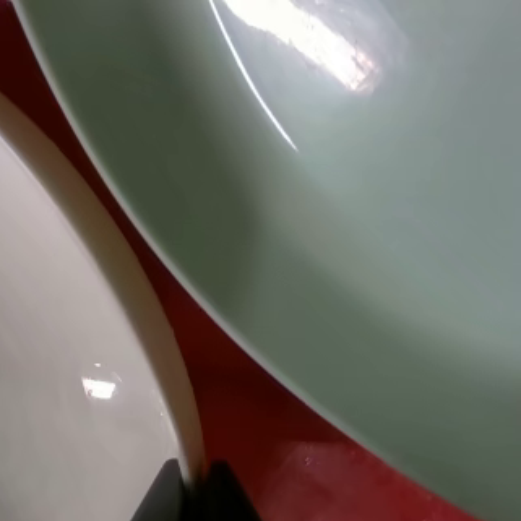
vertical offset of the plate located at column 413, row 177 from the tool axis in the gripper's own frame? A rough figure will do. -> In the gripper frame, the vertical correction needed to align with the plate located at column 413, row 177 is 55 mm up.
Work out how far left or right the plate located at column 413, row 177 is from the claw. A rough figure will do. -> The off-center distance of the plate located at column 413, row 177 from the gripper centerline is 31 mm right.
